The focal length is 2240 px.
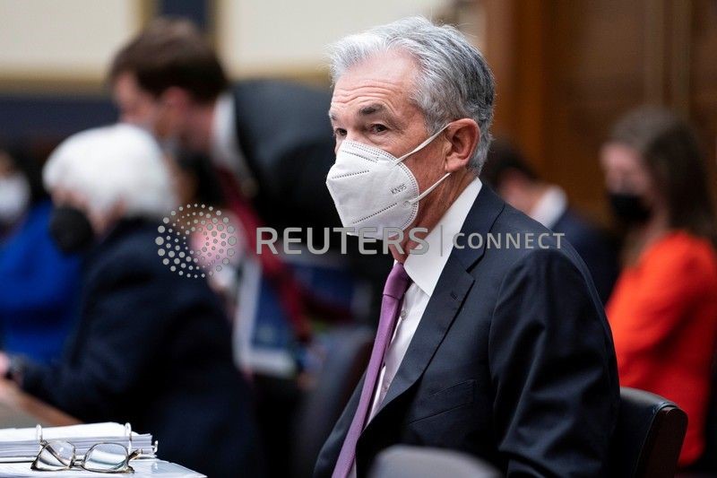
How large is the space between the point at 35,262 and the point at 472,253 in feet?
17.2

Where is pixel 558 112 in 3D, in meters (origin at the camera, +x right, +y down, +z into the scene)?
(0.88, -0.55, 9.77)

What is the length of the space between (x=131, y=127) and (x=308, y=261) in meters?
1.84

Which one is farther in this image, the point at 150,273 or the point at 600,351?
the point at 150,273

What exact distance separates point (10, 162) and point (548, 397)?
10458 millimetres

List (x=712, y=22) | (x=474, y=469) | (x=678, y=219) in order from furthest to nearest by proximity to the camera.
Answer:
1. (x=712, y=22)
2. (x=678, y=219)
3. (x=474, y=469)

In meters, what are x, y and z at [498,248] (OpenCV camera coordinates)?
(0.21, 0.01, 3.33)

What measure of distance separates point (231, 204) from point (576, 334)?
4.83 meters

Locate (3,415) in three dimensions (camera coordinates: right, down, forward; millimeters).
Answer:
(-745, 370, 4687)

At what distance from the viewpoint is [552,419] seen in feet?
9.82

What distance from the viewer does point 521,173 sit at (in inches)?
343

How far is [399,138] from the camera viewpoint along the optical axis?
3.43m

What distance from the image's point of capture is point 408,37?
339cm

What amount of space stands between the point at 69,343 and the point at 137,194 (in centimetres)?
56

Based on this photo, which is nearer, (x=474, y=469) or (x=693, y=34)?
(x=474, y=469)

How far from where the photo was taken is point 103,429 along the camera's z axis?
3572 mm

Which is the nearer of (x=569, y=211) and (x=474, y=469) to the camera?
(x=474, y=469)

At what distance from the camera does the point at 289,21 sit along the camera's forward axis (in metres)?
14.3

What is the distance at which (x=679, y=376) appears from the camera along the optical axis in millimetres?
6066

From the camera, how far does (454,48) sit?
3363mm

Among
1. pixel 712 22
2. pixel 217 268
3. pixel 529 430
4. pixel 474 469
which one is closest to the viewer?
pixel 474 469

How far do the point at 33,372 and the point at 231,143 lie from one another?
7.29 feet

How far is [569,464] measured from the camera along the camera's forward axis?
2943 millimetres
